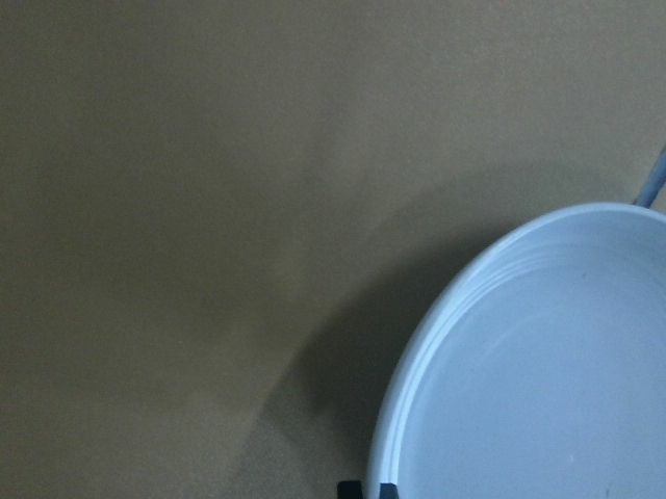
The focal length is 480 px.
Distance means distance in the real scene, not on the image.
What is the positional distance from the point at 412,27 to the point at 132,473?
181 millimetres

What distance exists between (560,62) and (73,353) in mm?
205

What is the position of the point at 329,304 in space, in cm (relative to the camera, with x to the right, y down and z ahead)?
(-0.1, 1.8, 17.2)

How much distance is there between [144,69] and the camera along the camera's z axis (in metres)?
0.148

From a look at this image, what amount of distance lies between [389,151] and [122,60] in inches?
3.58

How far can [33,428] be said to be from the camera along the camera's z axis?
150 millimetres

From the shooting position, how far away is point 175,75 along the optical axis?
150mm

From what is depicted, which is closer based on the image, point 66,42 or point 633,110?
point 66,42

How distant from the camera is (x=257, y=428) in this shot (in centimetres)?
17.1

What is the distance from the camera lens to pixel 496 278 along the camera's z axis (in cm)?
18.0

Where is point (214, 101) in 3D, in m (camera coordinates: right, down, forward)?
(-0.038, -0.048, 0.155)

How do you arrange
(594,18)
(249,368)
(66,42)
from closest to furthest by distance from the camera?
(66,42) < (249,368) < (594,18)

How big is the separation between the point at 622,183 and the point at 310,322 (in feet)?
0.485

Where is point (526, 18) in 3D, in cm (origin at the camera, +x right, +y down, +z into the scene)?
(7.3, -8.9, 18.4)

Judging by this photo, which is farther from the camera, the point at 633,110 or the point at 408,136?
the point at 633,110

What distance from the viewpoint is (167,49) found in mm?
149

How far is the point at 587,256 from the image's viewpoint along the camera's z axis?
189 mm

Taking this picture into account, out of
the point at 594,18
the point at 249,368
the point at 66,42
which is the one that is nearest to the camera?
the point at 66,42

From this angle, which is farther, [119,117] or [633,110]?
[633,110]

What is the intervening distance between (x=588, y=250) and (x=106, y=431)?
185 millimetres

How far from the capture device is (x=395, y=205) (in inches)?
6.95

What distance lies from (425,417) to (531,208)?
0.303 feet

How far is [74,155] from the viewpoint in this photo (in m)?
0.144
